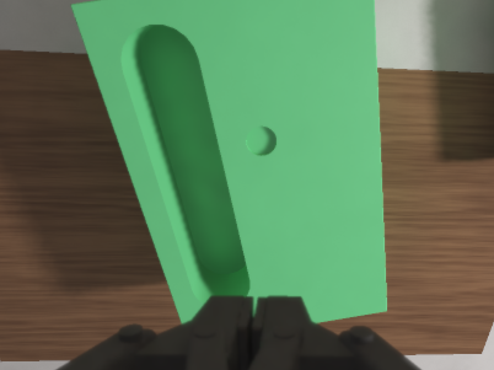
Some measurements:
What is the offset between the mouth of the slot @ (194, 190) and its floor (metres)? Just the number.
0.037

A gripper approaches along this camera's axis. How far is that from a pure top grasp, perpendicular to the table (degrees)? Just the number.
24

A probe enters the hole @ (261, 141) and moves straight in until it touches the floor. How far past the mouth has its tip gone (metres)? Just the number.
0.003

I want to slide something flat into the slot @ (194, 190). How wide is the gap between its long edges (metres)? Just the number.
0.038

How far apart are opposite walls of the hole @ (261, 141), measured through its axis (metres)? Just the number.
0.017

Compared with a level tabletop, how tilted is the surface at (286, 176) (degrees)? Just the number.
0

